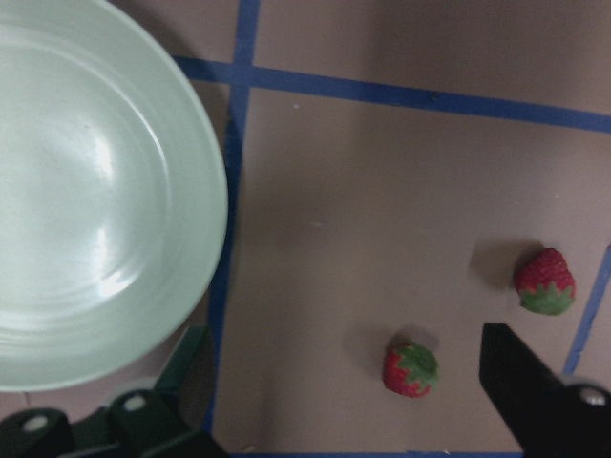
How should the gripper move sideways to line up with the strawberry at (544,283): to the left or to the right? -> right
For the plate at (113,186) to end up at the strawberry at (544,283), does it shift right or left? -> right
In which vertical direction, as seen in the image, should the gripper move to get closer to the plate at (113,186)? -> up
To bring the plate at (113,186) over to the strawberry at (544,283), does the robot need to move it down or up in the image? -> down
